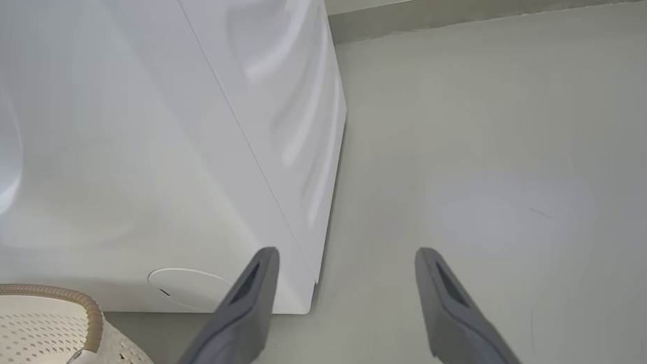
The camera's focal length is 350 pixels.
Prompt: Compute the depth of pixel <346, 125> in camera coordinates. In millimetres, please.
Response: 660

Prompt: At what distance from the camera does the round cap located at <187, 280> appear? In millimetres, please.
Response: 349

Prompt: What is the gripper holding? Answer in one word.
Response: Nothing

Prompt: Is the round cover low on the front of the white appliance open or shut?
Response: The round cover is shut.

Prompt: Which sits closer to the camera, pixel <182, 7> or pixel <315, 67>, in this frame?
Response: pixel <182, 7>

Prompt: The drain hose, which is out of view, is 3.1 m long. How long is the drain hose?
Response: The drain hose is 3.1 m long.

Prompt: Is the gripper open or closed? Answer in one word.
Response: Open

